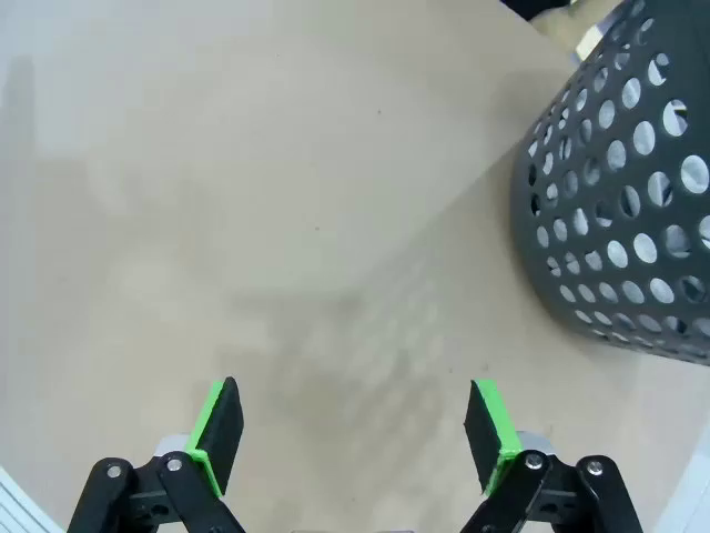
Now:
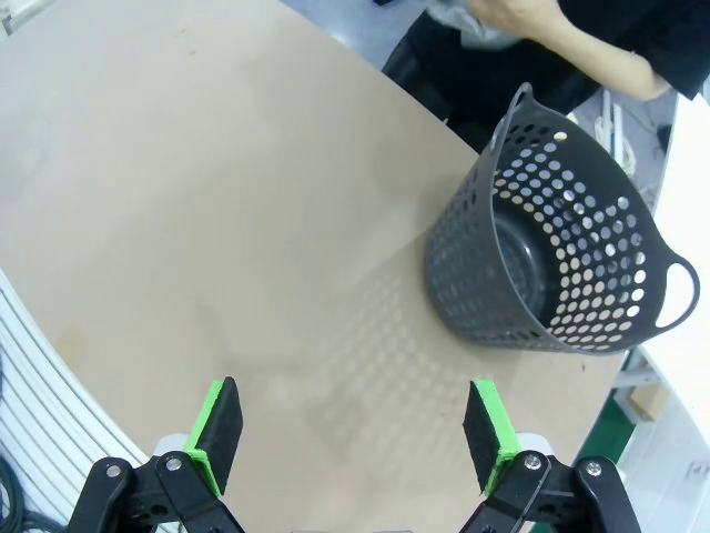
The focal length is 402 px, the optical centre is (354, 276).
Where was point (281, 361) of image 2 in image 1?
[255, 400]
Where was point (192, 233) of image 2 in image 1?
[94, 185]
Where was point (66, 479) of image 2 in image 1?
out of view
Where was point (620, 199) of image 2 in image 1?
out of view
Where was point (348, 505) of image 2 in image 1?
out of view
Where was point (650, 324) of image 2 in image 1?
out of view
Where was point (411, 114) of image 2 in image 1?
out of view
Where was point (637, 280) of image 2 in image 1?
out of view
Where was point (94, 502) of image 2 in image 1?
on the gripper
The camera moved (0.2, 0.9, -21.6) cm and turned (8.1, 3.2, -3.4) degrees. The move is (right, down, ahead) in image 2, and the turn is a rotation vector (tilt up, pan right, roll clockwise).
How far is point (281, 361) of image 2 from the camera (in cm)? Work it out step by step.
Same point in image 1: (255, 400)
Lens distortion: small
Without the rotation = (255, 400) rotated by (-8.1, -3.2, 3.4) degrees = (215, 461)
Shift in y = 461 − 361 = 100 px
Pixels from centre = 461 − 276 = 185 px
Depth = (focal length × move down − pixels from centre × move ahead) / shift = (402 × 0.9 − 185 × (-21.6)) / 100 = (361.8 − (-3996)) / 100 = 4357.8 / 100 = 43.6 cm
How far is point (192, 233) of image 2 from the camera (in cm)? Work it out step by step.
Same point in image 1: (94, 185)
Lens distortion: too large to triangulate
Depth by eye ≈ 44.2 cm
